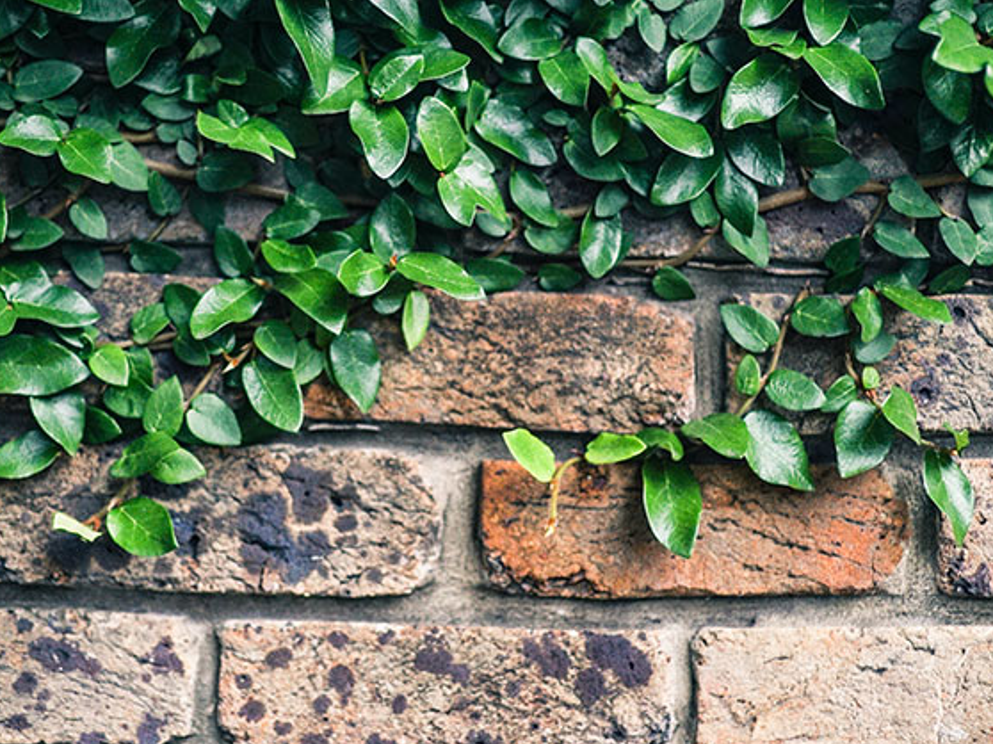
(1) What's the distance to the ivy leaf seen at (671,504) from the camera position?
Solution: Depth: 612 millimetres.
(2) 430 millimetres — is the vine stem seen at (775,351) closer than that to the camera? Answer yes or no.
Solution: No
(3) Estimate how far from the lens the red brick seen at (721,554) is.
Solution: Estimated at 631 millimetres.
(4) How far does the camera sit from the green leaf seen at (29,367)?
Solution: Somewhere near 609 millimetres.
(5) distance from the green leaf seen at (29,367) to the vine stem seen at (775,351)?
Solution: Best guess: 358 millimetres.
